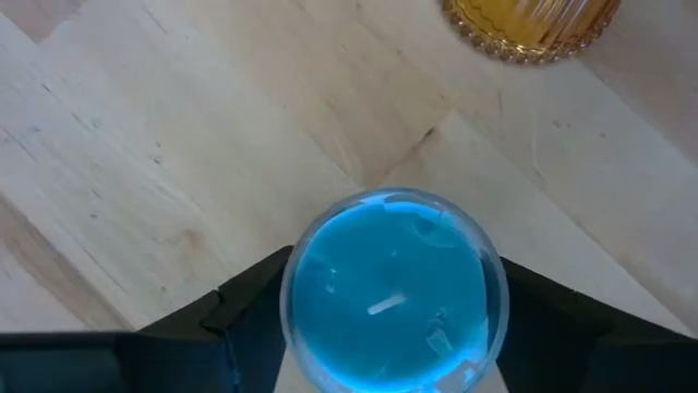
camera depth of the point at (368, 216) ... 0.09 meters
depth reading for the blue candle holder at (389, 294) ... 0.08 meters
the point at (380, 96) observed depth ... 0.13 meters
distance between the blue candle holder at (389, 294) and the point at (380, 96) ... 0.07 meters
